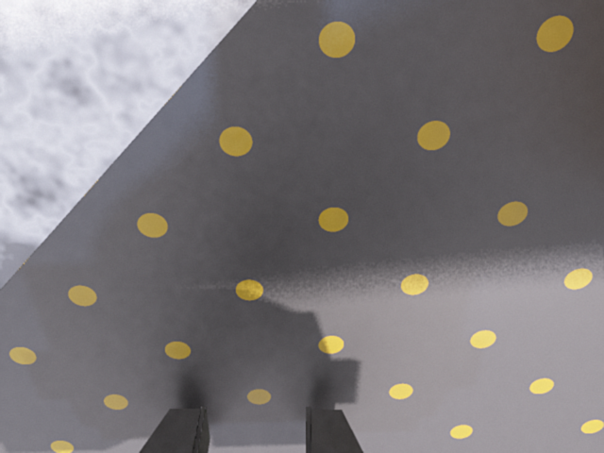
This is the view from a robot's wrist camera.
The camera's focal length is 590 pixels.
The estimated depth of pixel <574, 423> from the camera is 5.6 inches.
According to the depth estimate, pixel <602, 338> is 4.9 inches from the camera.
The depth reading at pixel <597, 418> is 5.6 inches.
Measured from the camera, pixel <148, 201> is 4.0 inches away.
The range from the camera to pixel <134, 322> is 4.6 inches.
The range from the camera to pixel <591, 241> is 4.3 inches.
